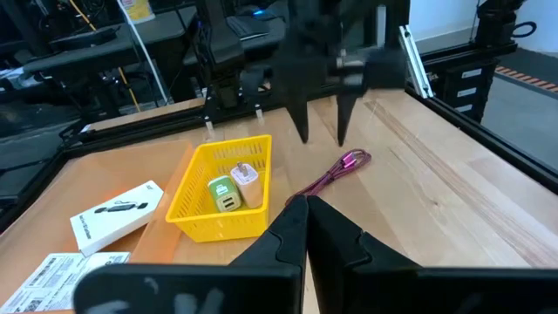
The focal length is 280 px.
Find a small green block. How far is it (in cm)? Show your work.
Location: (223, 194)
Opposite edges: (213, 199), (237, 188)
Size in pixels = √((237 - 213)² + (199 - 188)²) = 26 px
Actual size ≈ 3.3 cm
Distance = focal length · actual size / size in pixels = 280 · 3.3 / 26 = 35.5 cm
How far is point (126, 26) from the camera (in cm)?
97.3
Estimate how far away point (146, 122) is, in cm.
63.6
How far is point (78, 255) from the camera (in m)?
0.336
